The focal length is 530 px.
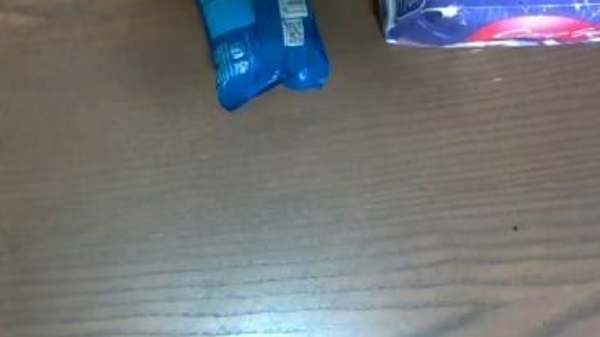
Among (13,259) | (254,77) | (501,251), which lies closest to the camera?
(254,77)

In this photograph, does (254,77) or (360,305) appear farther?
(360,305)

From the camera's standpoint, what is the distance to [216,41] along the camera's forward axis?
9.33 inches

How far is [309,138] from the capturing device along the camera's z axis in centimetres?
27.4

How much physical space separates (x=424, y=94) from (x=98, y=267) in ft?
0.618

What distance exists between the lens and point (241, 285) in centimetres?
27.2

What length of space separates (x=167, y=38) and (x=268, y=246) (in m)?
0.118

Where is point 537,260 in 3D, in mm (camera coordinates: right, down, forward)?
(119, 47, 288)

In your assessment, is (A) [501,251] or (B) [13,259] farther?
(A) [501,251]

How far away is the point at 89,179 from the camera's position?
262 mm

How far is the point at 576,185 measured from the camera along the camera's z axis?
0.949 feet

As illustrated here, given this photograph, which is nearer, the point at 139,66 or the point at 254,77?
the point at 254,77

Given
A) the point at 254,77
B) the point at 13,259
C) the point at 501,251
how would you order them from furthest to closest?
1. the point at 501,251
2. the point at 13,259
3. the point at 254,77

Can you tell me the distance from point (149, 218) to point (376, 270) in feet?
0.393

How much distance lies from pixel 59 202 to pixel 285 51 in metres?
0.138

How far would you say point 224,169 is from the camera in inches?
10.61

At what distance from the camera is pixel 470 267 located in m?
0.285

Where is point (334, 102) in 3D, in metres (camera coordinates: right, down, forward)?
(0.016, -0.033, 0.275)

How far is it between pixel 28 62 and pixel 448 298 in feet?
0.812

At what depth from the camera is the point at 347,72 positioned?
275mm

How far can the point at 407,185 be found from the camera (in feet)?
0.919

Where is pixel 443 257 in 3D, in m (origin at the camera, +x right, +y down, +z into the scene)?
(0.072, 0.046, 0.283)

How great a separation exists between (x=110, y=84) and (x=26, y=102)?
45mm
